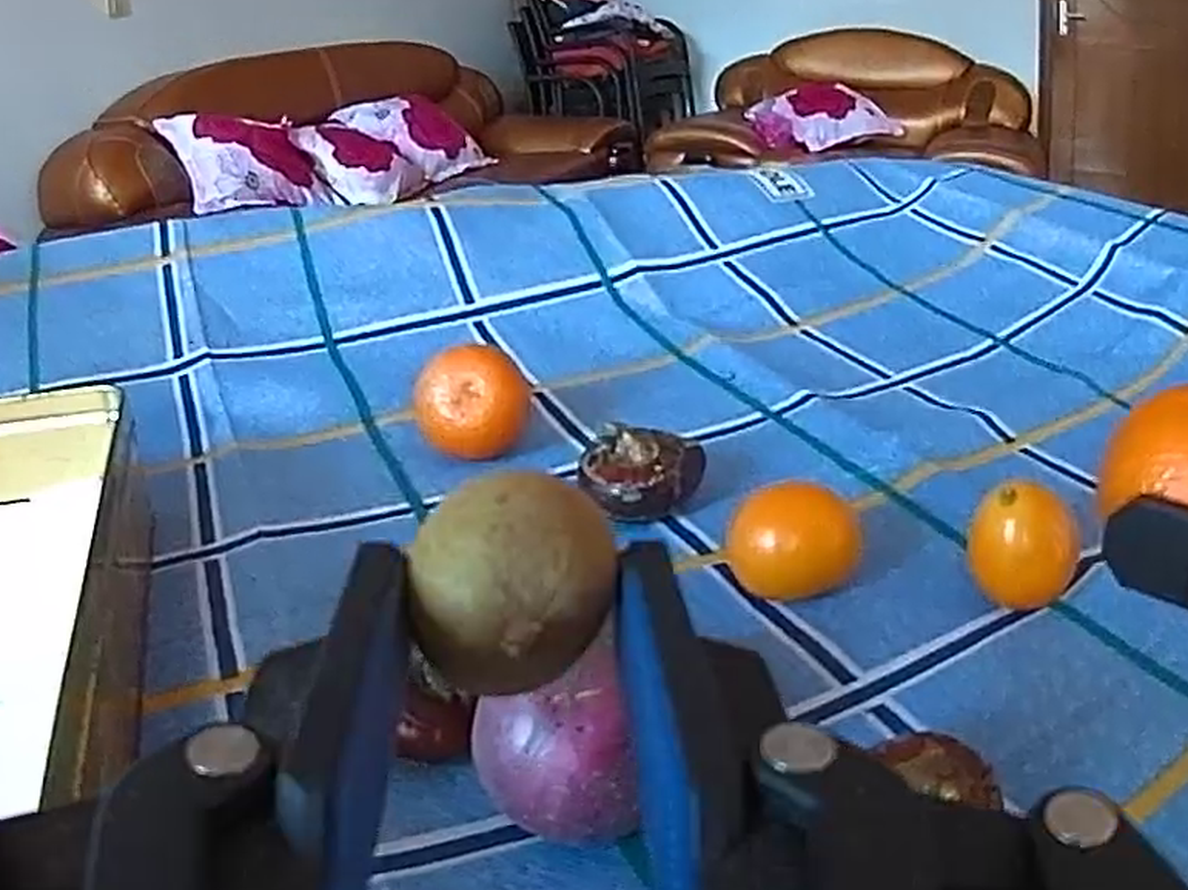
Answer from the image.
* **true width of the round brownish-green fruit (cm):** 2.5
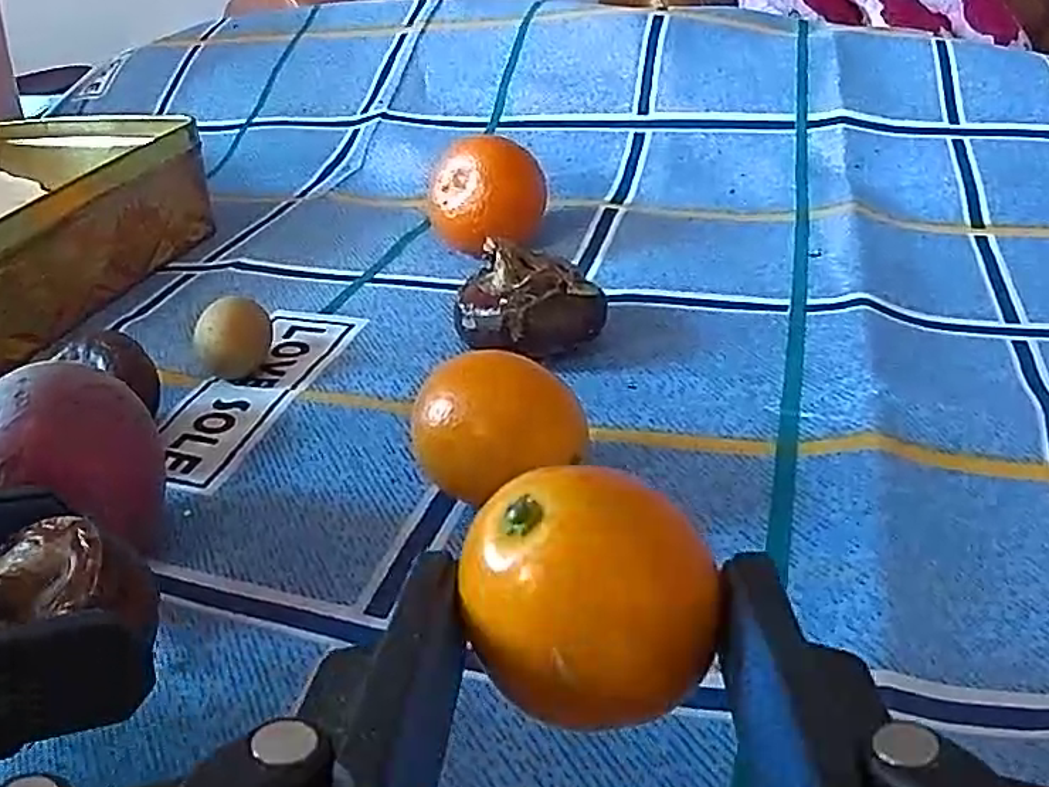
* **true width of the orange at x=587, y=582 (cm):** 3.2
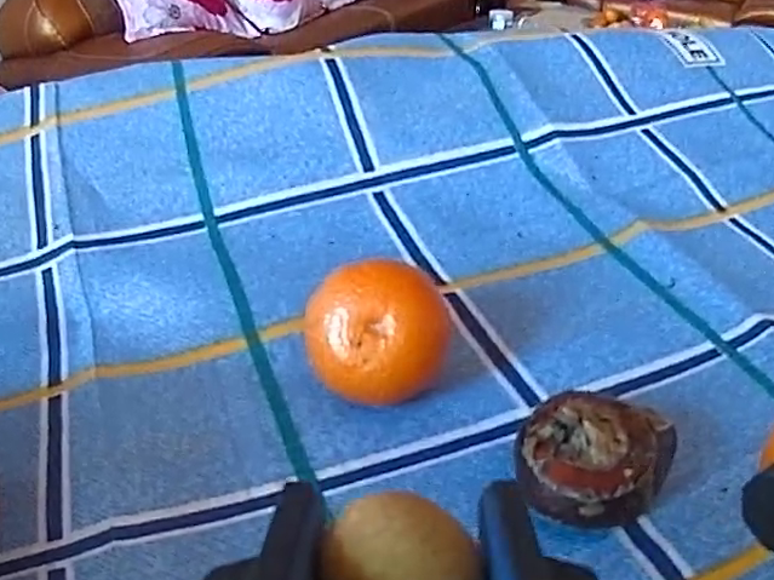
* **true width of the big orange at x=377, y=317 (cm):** 4.5
